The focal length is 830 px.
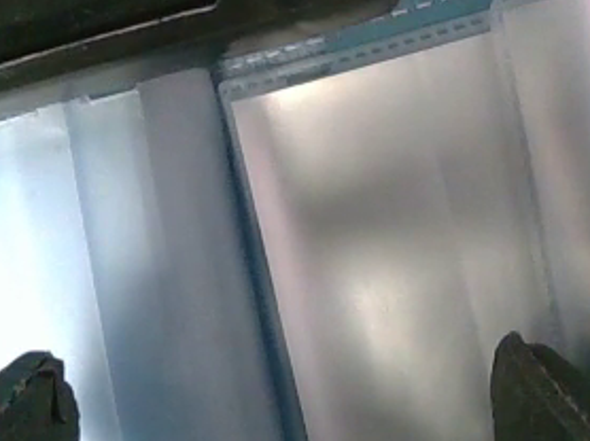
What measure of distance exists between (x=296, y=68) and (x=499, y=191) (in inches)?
1.23

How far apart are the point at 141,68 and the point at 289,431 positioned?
51 millimetres

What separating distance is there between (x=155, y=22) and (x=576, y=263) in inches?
2.21

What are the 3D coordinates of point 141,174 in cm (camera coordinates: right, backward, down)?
(-1.9, -10.1, -0.6)

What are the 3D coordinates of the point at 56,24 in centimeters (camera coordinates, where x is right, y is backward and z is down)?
(-2.5, -8.4, -2.0)

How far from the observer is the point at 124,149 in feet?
0.332

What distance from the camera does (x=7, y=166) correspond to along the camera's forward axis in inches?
5.01

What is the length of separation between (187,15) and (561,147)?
48 mm

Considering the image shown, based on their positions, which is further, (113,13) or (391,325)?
(391,325)

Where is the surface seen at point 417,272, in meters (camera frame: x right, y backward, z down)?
(0.015, -0.107, 0.006)

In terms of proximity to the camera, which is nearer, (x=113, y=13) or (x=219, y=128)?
(x=113, y=13)

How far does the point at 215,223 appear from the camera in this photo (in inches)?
4.18

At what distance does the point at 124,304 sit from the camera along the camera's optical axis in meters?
0.103

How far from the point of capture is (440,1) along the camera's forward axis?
10.3 centimetres

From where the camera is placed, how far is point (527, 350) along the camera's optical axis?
0.094m

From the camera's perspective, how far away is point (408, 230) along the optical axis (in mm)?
107

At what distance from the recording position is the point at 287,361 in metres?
0.112

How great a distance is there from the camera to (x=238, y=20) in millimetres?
79

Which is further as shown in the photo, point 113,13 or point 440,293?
point 440,293

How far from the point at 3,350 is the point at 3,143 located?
3.2 centimetres
